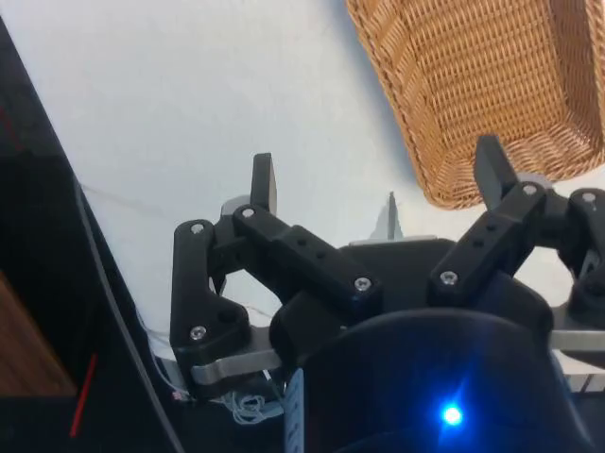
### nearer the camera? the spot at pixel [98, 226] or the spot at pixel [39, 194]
the spot at pixel [98, 226]

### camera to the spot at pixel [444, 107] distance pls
60.4 cm

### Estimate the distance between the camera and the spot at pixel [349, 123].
63.3 cm

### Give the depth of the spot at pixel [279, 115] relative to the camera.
62.7 cm

